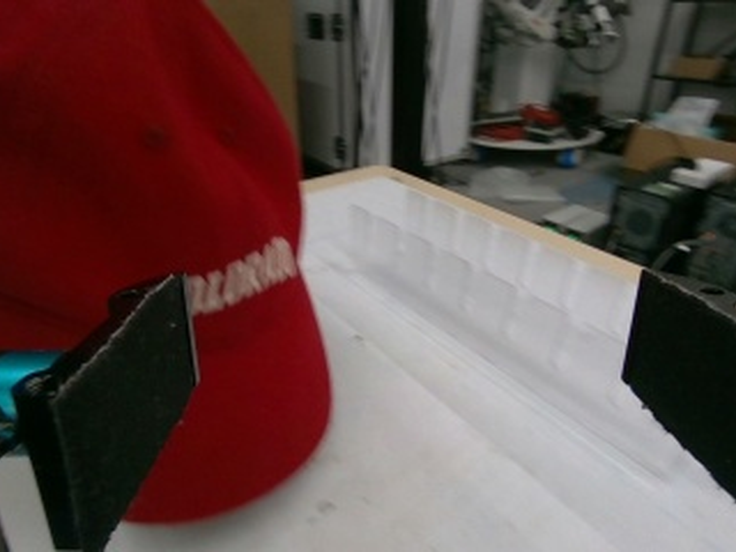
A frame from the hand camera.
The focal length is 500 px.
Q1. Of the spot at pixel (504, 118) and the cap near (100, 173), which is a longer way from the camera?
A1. the spot at pixel (504, 118)

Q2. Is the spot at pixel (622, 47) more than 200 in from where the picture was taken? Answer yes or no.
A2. no

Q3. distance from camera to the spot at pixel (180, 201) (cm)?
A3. approximately 19.2 cm

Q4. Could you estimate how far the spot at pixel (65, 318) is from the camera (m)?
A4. approximately 0.187 m

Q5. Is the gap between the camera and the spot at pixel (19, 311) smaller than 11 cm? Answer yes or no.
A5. no

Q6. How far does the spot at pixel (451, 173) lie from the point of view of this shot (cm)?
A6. approximately 272.8 cm

